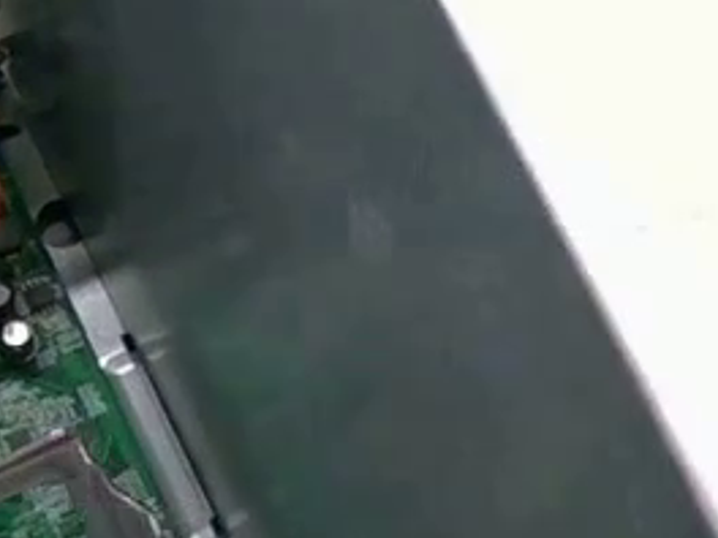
**Which of the point at x=316, y=188 or the point at x=586, y=267 is the shorter distance from the camera? Answer in a sentence.**
Pretty sure it's the point at x=586, y=267.

**From the point at x=316, y=188, how far is the point at x=169, y=74? Answer in a sentence.**
I'd say 1.3 inches.

**The point at x=305, y=101 is it farther from camera than the point at x=183, y=69? Answer yes or no.**
No

**How far is the point at x=169, y=74 from where the picture was taken? Tell me briefly.**
Around 4.8 inches.

**Range to the point at x=6, y=107? Answer in a sentence.**
The point at x=6, y=107 sits about 8.3 inches away.

**How far into the scene is the point at x=499, y=50, counting from the camera? Answer in a sentence.**
The depth is 2.7 inches.

